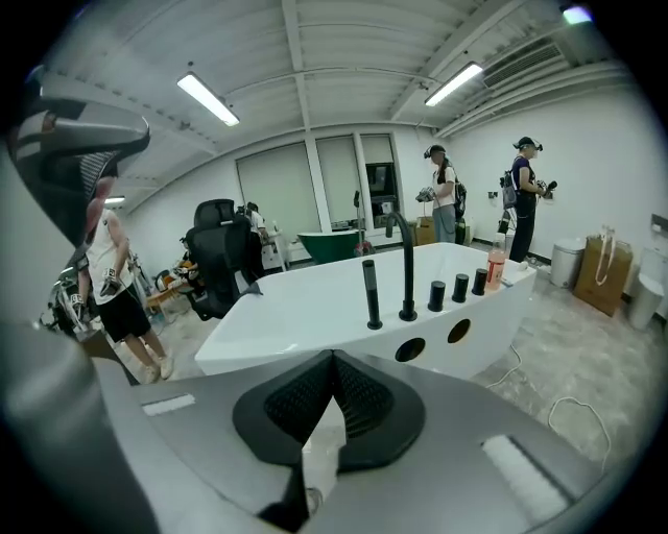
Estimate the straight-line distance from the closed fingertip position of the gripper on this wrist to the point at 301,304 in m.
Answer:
0.919

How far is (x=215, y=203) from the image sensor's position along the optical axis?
0.806m

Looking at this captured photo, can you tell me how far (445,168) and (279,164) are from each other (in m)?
2.912

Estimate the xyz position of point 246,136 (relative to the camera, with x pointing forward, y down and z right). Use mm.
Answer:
(2201, -2502, -1639)

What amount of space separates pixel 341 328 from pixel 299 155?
11.282ft

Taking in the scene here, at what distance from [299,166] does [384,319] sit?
11.061 feet

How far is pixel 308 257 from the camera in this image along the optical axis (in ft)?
10.836

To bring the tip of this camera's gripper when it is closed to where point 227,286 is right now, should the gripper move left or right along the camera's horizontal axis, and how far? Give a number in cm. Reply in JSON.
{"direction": "left", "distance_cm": 73.3}

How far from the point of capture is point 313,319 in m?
1.011

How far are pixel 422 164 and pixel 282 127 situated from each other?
291.5 centimetres

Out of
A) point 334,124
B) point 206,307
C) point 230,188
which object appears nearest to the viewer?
point 206,307

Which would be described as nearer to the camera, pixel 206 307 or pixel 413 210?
pixel 206 307

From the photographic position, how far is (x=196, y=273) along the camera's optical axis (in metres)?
2.270

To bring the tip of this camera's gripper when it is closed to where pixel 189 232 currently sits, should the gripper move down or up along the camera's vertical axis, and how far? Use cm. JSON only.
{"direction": "up", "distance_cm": 26.2}

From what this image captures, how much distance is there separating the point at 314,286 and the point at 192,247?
2.563 feet

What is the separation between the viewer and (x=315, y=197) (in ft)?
9.672

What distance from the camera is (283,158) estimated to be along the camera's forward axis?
2.717m

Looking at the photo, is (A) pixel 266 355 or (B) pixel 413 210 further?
(B) pixel 413 210

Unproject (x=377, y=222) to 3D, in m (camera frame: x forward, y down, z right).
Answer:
(3.346, -1.033, 0.953)

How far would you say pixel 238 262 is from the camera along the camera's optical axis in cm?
103.1

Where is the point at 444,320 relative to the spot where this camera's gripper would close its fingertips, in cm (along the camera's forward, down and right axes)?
(28.8, 9.8, 32.8)

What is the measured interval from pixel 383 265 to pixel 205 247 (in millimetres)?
1111

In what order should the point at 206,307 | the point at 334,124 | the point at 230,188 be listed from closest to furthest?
1. the point at 206,307
2. the point at 334,124
3. the point at 230,188

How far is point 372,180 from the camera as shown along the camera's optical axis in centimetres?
303.0

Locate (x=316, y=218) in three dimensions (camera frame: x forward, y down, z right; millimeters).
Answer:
(3221, -1072, -369)

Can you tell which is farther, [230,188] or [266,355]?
[230,188]

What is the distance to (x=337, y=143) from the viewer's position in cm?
268.7
